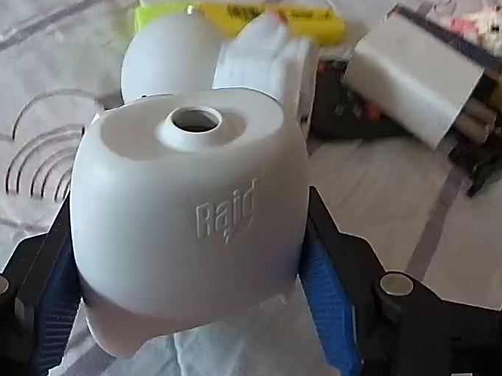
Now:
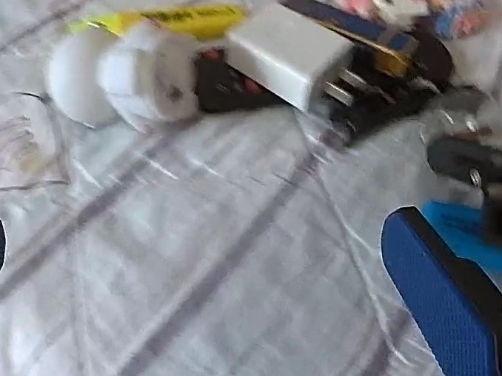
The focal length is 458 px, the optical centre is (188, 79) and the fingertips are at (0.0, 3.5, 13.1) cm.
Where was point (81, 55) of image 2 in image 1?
[184, 46]
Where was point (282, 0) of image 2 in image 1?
[399, 11]
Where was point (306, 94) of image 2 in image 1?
[445, 126]
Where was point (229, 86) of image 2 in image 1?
[347, 110]
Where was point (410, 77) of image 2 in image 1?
out of view
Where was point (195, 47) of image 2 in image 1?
[318, 56]
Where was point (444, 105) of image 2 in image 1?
out of view
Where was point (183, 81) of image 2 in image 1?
[309, 97]
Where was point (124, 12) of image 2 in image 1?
[197, 2]
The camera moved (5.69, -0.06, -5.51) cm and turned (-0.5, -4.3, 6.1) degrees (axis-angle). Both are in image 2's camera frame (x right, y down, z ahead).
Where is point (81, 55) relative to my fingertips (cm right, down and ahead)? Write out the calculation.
Match in image 1: (184, 46)
Lens distortion: small
With the camera's turn undone = (184, 46) rotated by (0.5, 4.3, -6.1) degrees = (215, 41)
Shift in x = 215 - 81 = 134 px
Pixels from centre = 215 - 188 = 27 px
Depth = (focal length × move right - pixels from centre × move ahead) / shift = (458 × 5.69 - 27 × (-5.51)) / 134 = (2606.02 - (-148.77)) / 134 = 2754.79 / 134 = 20.6 cm
Right of the camera = (x - centre x) × depth / focal length = (81 - 188) × 20.6 / 458 = -4.8 cm
Down from the camera = (y - centre y) × depth / focal length = (55 - 79) × 20.6 / 458 = -1.1 cm
Offset = (right, down, depth) - fingertips = (-4.8, -1.1, 20.6) - (0.0, 3.5, 13.1) = (-4.8, -4.6, 7.5) cm
Between the fingers? no
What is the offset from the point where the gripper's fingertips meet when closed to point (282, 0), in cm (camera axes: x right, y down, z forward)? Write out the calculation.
Match in image 1: (399, 11)
Lens distortion: too large to triangulate
Depth ≈ 25.1 cm
Right of the camera ≈ 5.3 cm
Down from the camera ≈ -4.5 cm
Offset = (right, down, depth) - fingertips = (5.3, -4.5, 25.1) - (0.0, 3.5, 13.1) = (5.3, -8.0, 12.0) cm
Between the fingers? no
